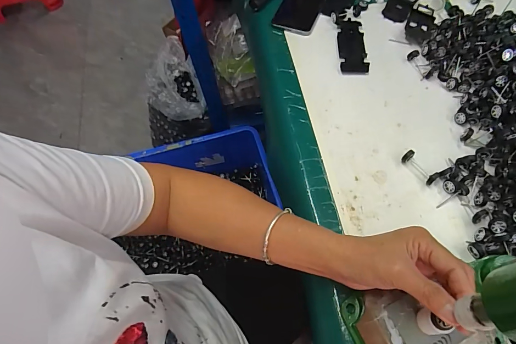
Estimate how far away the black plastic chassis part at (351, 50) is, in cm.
54.7
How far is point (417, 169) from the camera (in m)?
0.42
